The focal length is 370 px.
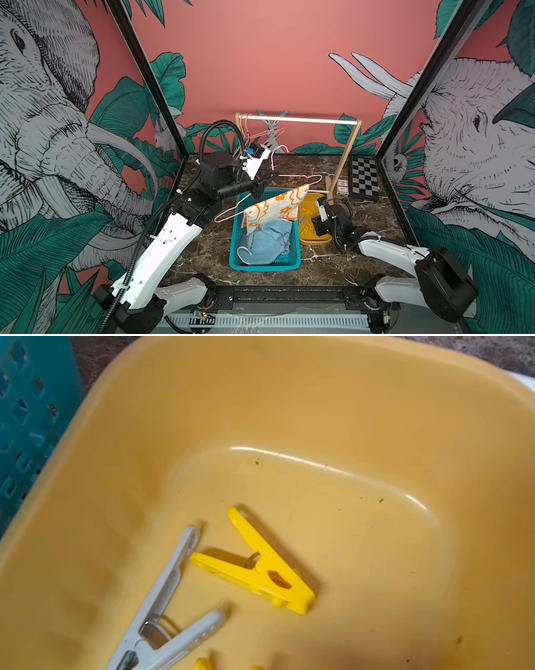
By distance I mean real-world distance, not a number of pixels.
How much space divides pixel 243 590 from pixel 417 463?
0.302 ft

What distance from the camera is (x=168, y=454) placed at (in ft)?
0.59

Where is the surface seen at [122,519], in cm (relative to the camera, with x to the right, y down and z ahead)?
(-6.4, 0.7, 15.8)

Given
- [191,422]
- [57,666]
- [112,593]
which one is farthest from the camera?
[191,422]

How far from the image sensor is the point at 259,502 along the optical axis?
0.603 feet

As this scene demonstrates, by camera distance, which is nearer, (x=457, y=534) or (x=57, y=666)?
(x=57, y=666)

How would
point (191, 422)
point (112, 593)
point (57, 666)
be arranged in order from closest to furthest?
point (57, 666) → point (112, 593) → point (191, 422)

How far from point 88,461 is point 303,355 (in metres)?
0.09

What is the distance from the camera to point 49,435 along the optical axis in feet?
0.46

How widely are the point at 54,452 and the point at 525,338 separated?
24.7 centimetres

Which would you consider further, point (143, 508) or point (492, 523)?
point (143, 508)

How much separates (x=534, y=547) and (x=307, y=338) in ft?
0.33

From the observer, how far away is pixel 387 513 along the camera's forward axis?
0.585 feet

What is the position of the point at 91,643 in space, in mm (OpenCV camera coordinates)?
(-77, 57, 149)

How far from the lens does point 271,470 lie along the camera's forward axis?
0.19m

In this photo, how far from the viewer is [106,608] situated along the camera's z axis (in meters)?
0.16

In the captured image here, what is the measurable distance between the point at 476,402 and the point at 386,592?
7.5 cm

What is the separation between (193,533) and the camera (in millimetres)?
172

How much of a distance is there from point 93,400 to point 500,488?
5.81 inches

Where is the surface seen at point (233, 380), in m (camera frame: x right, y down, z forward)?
(-0.016, -0.049, 0.168)

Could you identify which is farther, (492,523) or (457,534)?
(457,534)

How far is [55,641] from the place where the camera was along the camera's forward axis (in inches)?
5.19

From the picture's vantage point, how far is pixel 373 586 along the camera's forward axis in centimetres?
16.4
